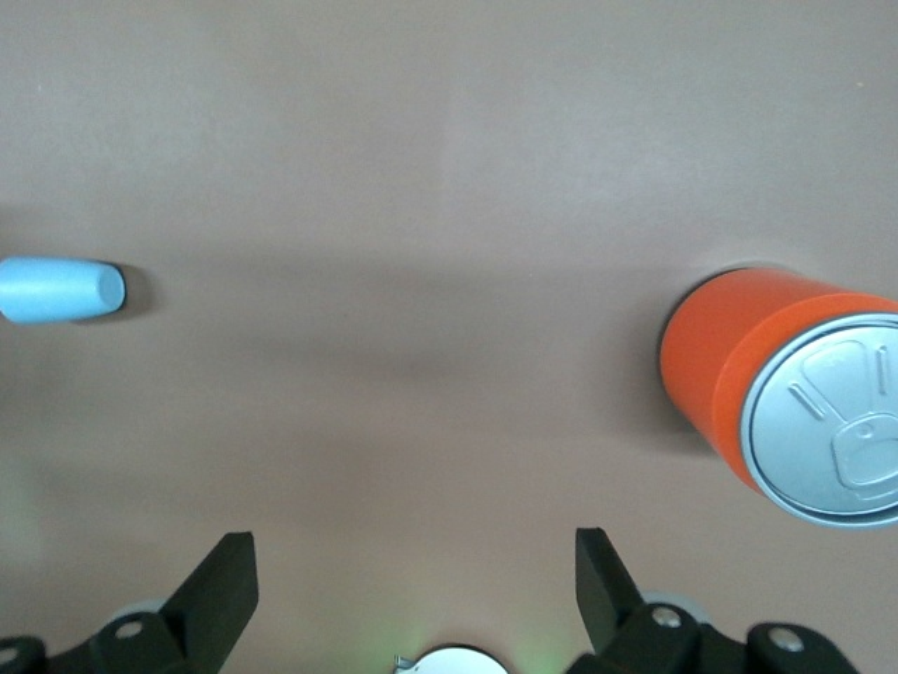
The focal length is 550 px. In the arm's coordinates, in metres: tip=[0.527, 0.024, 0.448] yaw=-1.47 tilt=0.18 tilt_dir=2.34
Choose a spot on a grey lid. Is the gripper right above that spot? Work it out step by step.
Grey lid: at (821, 403)
Spot straight below the gripper: (496, 301)
Gap right in the picture ≈ 0.245 m
Gap up in the picture ≈ -0.040 m
Picture right, in the arm's axes = (cos(yaw), sin(yaw)) = (cos(-1.47), sin(-1.47)) = (0.101, -0.995)
Picture up, in the arm's axes = (-sin(yaw), cos(yaw)) = (0.995, 0.101)
Move = gap right × picture right + gap up × picture up = 0.245 × (0.101, -0.995) + (-0.040) × (0.995, 0.101) = (-0.015, -0.248) m
Goal = tip + move = (0.527, 0.024) + (-0.015, -0.248) = (0.512, -0.224) m
Distance to move = √((-0.015)² + (-0.248)²) = 0.248 m
Lined up (within 0.02 m)? 0.248 ≥ 0.02, so no
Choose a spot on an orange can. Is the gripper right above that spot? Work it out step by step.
Orange can: at (780, 368)
Spot straight below the gripper: (496, 301)
Gap right in the picture ≈ 0.215 m
Gap up in the picture ≈ -0.015 m
Picture right, in the arm's axes = (cos(yaw), sin(yaw)) = (cos(-1.47), sin(-1.47)) = (0.101, -0.995)
Picture up, in the arm's axes = (-sin(yaw), cos(yaw)) = (0.995, 0.101)
Move = gap right × picture right + gap up × picture up = 0.215 × (0.101, -0.995) + (-0.015) × (0.995, 0.101) = (0.007, -0.215) m
Goal = tip + move = (0.527, 0.024) + (0.007, -0.215) = (0.534, -0.191) m
Distance to move = √(0.007² + (-0.215)²) = 0.215 m
Lined up (within 0.02 m)? 0.215 ≥ 0.02, so no
